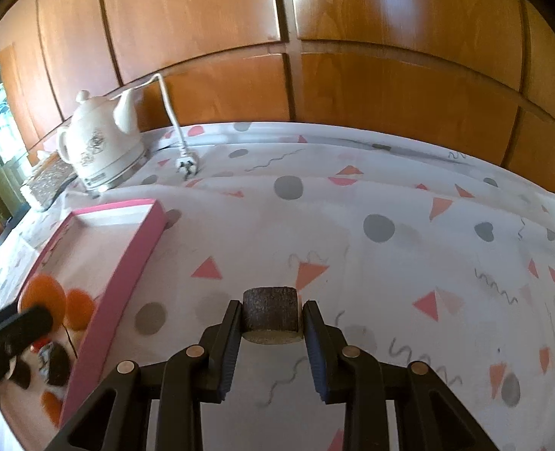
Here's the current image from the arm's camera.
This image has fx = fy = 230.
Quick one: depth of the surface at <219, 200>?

Roughly 0.243 m

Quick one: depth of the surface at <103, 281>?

Roughly 0.181 m

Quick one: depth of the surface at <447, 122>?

Roughly 0.263 m

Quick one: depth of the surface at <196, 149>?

Roughly 0.371 m

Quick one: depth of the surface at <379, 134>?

Roughly 0.307 m

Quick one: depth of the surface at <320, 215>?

Roughly 0.224 m

